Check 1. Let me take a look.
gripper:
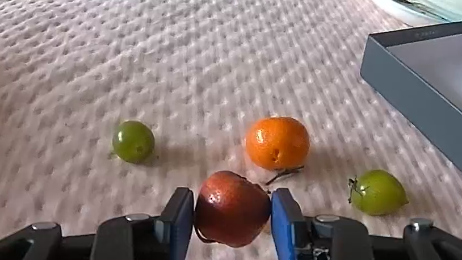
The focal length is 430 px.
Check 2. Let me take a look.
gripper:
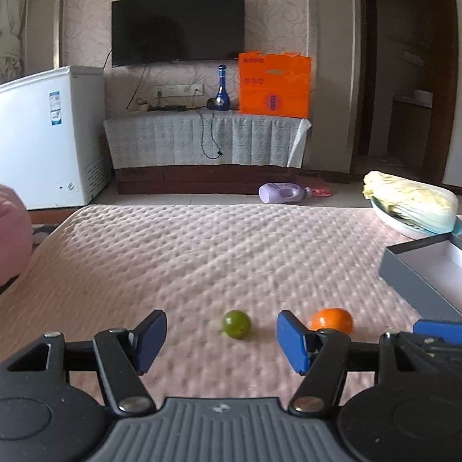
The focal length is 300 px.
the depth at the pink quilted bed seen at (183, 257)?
39.2 cm
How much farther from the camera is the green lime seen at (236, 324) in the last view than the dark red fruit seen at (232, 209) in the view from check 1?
11.0 cm
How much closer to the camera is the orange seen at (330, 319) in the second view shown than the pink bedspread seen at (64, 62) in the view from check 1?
11.2 cm
